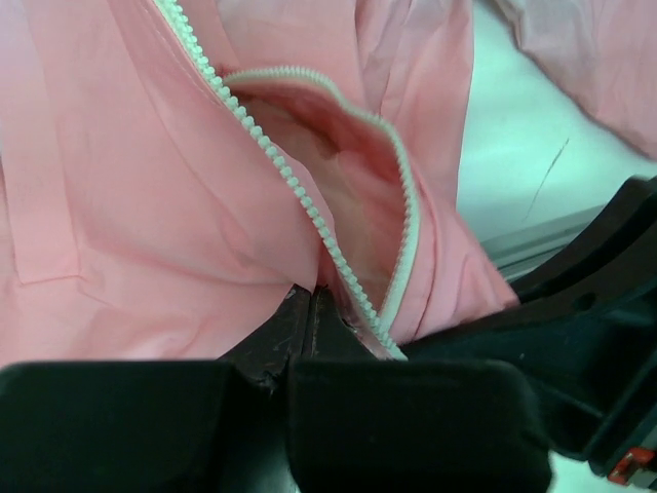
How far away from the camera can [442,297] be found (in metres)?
0.159

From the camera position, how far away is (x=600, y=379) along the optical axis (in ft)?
0.495

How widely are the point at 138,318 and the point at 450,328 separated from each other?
6.21 inches

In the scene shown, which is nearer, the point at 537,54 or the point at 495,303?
the point at 495,303

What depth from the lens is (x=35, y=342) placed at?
0.209 m

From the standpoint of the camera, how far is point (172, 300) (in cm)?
21.0

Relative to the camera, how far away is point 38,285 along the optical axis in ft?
0.682

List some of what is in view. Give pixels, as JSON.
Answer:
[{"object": "white zipper", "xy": [298, 190]}]

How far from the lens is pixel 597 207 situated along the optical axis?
1.549 ft

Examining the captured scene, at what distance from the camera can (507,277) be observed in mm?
443

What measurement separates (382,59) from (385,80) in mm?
16

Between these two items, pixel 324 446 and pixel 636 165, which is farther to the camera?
pixel 636 165

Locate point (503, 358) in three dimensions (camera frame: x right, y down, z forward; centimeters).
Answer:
(7.0, 4.4, 16.1)

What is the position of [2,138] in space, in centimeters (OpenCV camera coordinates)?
(-15.9, -5.5, 19.5)

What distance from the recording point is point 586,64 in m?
0.383

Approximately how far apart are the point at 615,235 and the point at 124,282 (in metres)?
0.222

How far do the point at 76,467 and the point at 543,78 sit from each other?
0.470 meters

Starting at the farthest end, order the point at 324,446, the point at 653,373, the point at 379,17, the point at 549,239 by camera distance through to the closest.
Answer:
the point at 549,239, the point at 379,17, the point at 653,373, the point at 324,446
